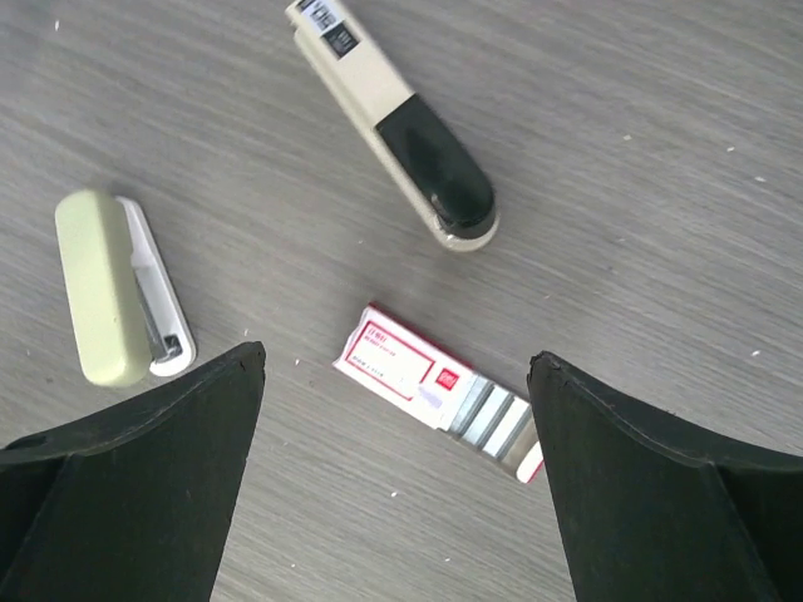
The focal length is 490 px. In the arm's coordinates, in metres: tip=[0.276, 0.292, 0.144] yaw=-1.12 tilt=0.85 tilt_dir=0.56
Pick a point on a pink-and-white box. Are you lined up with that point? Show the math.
Pink-and-white box: pixel (408, 364)
Going straight down, the gripper lands at: (426, 326)
Offset right in the picture ≈ -0.009 m
Offset up in the picture ≈ -0.020 m
Picture right, in the arm's axes = (cos(yaw), sin(yaw)) = (cos(-1.12), sin(-1.12)) = (0.436, -0.900)
Picture up, in the arm's axes = (-sin(yaw), cos(yaw)) = (0.900, 0.436)
Move = offset right × picture right + offset up × picture up = -0.009 × (0.436, -0.900) + (-0.020) × (0.900, 0.436) = (-0.022, -0.001) m
New position = tip + move = (0.276, 0.292) + (-0.022, -0.001) = (0.254, 0.291) m
Distance to move = √((-0.022)² + (-0.001)²) = 0.022 m
Lined up (within 0.02 m)? 0.022 ≥ 0.02, so no
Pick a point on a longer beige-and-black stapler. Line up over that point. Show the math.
Longer beige-and-black stapler: pixel (389, 119)
Going straight down, the gripper lands at: (426, 326)
Offset right in the picture ≈ -0.012 m
Offset up in the picture ≈ 0.096 m
Picture right, in the arm's axes = (cos(yaw), sin(yaw)) = (cos(-1.12), sin(-1.12)) = (0.436, -0.900)
Picture up, in the arm's axes = (-sin(yaw), cos(yaw)) = (0.900, 0.436)
Move = offset right × picture right + offset up × picture up = -0.012 × (0.436, -0.900) + 0.096 × (0.900, 0.436) = (0.081, 0.053) m
New position = tip + move = (0.276, 0.292) + (0.081, 0.053) = (0.357, 0.345) m
Distance to move = √(0.081² + 0.053²) = 0.097 m
Lined up before moving (within 0.02 m)? 0.097 ≥ 0.02, so no
